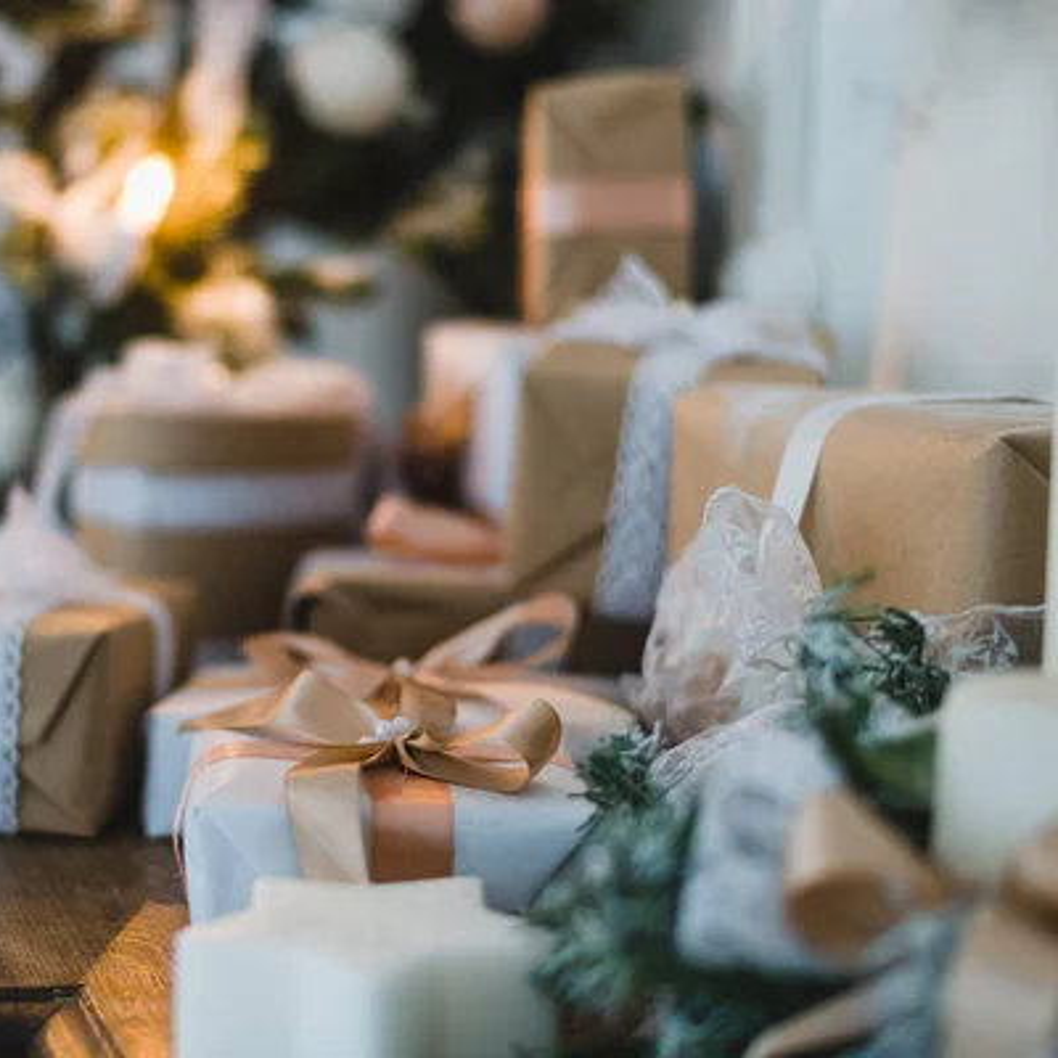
Length of the straight line joining the white lace ribbon at pixel [651, 411] and the wrapped present at pixel [450, 665]?
(A) 23.3 centimeters
(B) 14.8 centimeters
(B) 14.8 centimeters
camera to the brown satin bow at pixel [379, 749] distance pls
(A) 68.5 centimeters
(B) 48.0 centimeters
(C) 97.7 centimeters
(D) 139.5 centimeters
(C) 97.7 centimeters
Guess how far the gift box at pixel [244, 681] is from the lens.
(A) 16.1 centimeters
(B) 114.6 centimeters
(C) 30.9 centimeters
(D) 59.5 centimeters
(B) 114.6 centimeters
Tell me the distance from the camera to the white lace ribbon at pixel [651, 411].
(A) 64.7 centimeters
(B) 115.7 centimeters
(C) 207.0 centimeters
(D) 36.1 centimeters
(B) 115.7 centimeters
